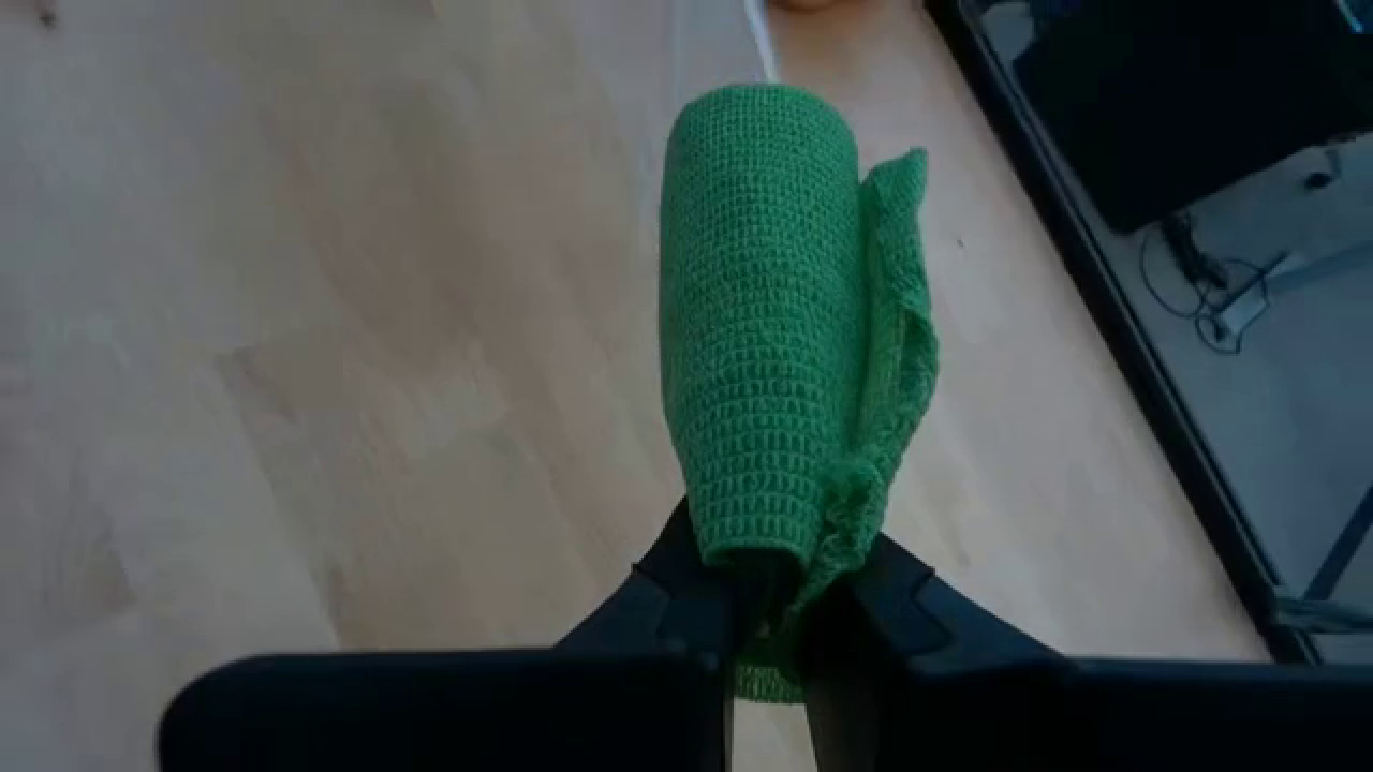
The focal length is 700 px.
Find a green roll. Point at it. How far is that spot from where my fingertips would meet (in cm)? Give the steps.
Where the fingertips would meet: at (759, 508), depth ≈ 10.9 cm
Green roll: at (799, 346), depth ≈ 9.3 cm
Forward = object depth − fingertip depth = 9.3 − 10.9 = -1.6 cm
Right of the fingertips ≈ 0.4 cm
Down from the fingertips ≈ -2.4 cm
Distance = √(forward² + right² + down²) = √((-1.6)² + 0.4² + (-2.4)²) = 2.9 cm
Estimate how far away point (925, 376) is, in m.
0.096
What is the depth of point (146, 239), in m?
0.235
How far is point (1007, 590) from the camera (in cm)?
36.6
